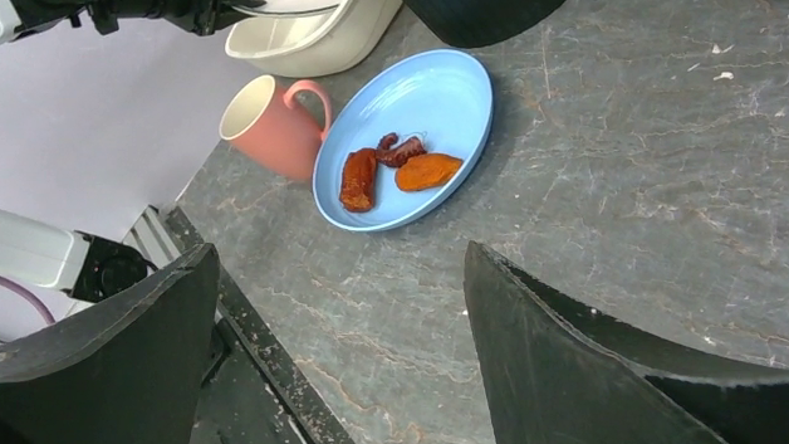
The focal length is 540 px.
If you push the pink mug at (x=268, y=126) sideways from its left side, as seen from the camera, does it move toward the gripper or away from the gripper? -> toward the gripper
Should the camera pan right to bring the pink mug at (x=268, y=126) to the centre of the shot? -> no
